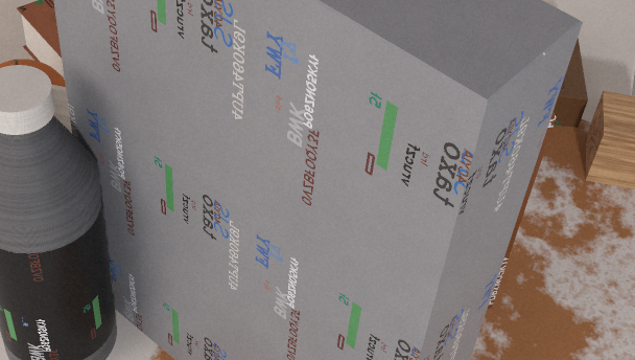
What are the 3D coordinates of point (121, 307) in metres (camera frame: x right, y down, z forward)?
(-0.110, 0.071, 0.564)

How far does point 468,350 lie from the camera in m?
0.448

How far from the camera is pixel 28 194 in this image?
44.0cm

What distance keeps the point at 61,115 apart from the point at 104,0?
0.195 metres

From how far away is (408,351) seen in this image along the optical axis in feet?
1.273

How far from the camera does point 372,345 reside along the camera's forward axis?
40.4 centimetres

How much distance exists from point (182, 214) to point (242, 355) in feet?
0.272

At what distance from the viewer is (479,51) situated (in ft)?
0.998

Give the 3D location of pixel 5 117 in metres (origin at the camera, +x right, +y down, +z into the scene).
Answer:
(-0.129, -0.026, 0.418)

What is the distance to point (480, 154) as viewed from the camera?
310 millimetres

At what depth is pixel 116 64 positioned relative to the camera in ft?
1.385

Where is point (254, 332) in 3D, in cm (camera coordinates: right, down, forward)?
(-2.9, 7.1, 46.9)

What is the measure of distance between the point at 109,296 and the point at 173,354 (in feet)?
0.168

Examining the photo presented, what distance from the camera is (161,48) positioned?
39.2 cm

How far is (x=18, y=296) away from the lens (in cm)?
48.4
